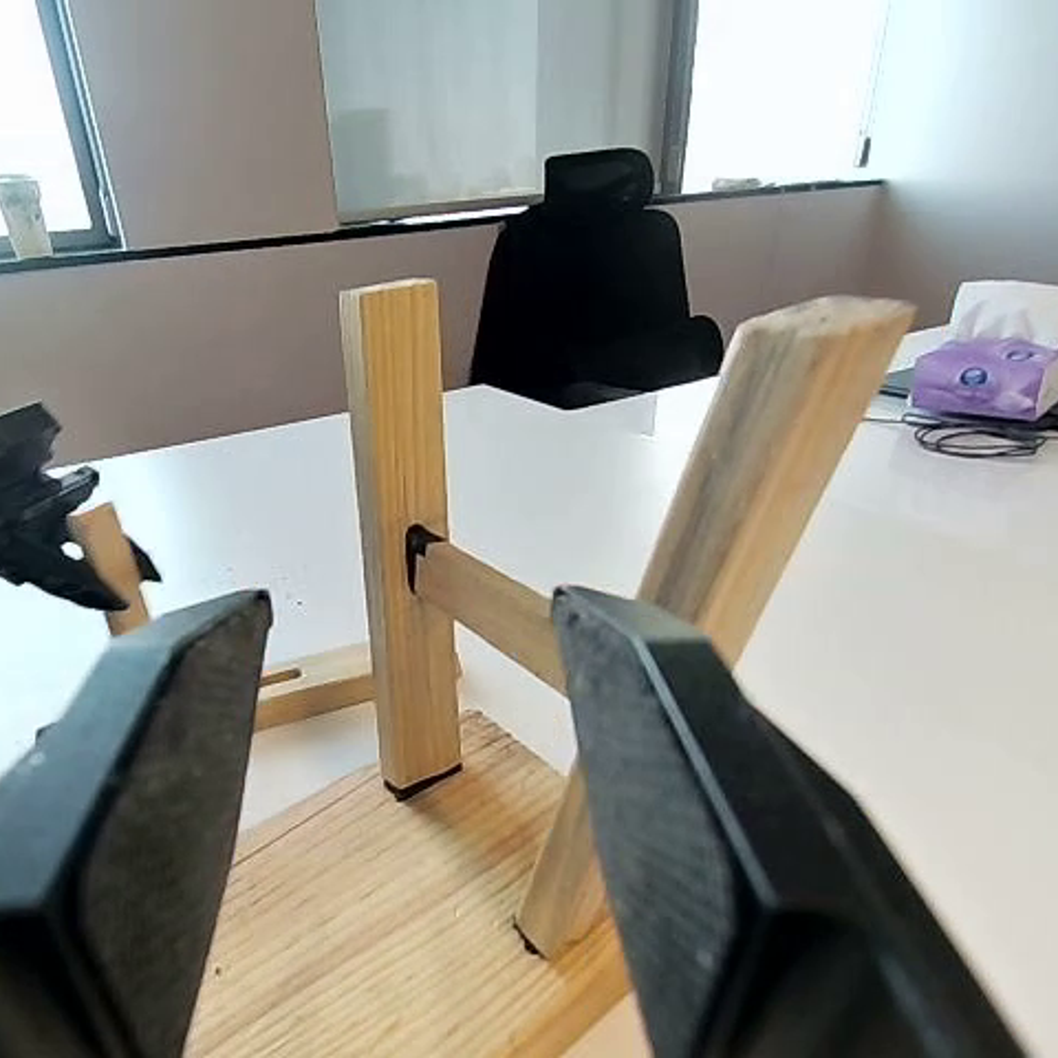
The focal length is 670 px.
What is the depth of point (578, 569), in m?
0.51
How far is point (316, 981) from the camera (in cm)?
22.6
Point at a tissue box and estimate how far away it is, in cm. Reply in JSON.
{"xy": [968, 375], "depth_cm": 69.1}
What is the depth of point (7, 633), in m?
0.49
